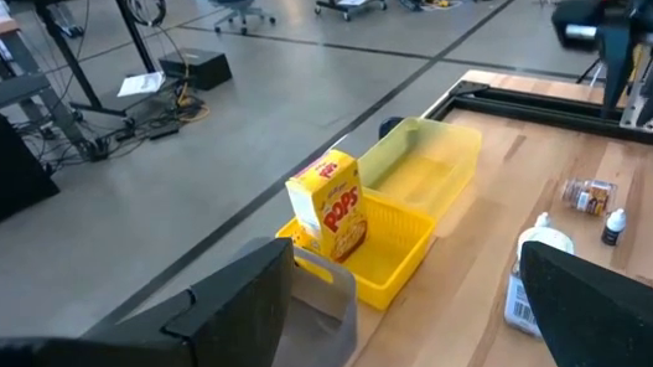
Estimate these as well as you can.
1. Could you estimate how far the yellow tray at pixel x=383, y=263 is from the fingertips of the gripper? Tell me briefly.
Distance from the claw tips to the yellow tray at pixel x=383, y=263 is estimated at 378mm.
